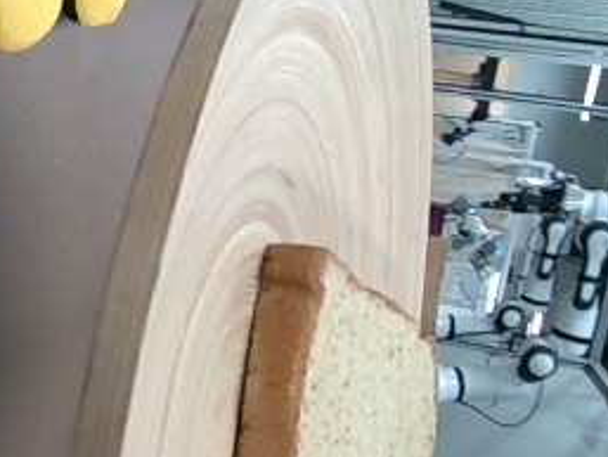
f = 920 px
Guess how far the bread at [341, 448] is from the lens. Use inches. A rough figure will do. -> 10 inches
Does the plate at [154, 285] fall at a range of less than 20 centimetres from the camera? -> Yes
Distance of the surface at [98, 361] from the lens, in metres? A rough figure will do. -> 0.13 metres
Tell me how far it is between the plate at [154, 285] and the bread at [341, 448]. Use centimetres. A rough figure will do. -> 13 centimetres
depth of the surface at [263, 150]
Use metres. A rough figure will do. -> 0.22 metres
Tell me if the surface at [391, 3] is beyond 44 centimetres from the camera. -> No
